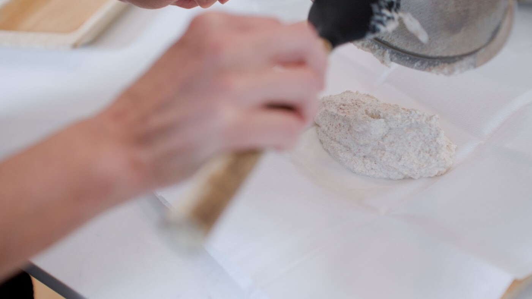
Where along the depth axis is the black rubber spatula located at 337,28, counting from the camera?
=> Maybe 36.1 cm.
distance camera the flour residue on cloth located at 382,138
=> Roughly 47.4 cm.
Please tell me whether the spot at 269,116 or the spot at 437,33 is farther from the camera.
=> Looks like the spot at 437,33.
how far away is the spot at 405,182 from the camera in this shot
=> It's 46.4 cm away.
